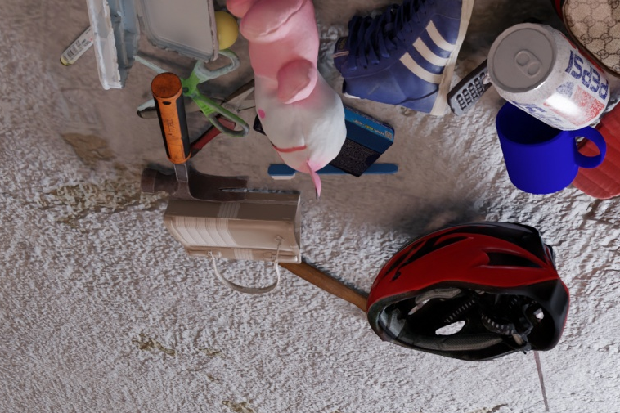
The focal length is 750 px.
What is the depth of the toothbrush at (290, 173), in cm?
95.4
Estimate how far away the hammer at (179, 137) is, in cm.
86.7
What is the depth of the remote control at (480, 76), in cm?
74.4
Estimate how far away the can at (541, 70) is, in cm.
72.3
